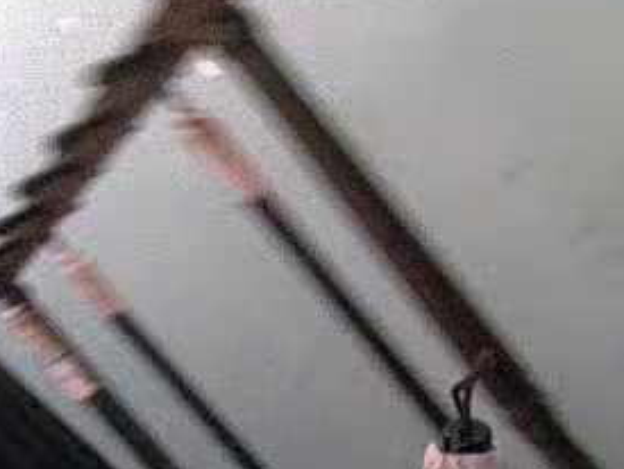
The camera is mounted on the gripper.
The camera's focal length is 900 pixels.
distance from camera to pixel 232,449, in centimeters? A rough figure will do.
33 centimeters
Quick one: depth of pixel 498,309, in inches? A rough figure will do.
19 inches
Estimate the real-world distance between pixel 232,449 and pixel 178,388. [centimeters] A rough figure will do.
3 centimeters
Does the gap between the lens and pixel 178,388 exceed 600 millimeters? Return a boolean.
False
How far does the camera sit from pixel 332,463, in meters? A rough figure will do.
0.73 meters
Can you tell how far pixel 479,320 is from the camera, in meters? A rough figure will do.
0.23 meters
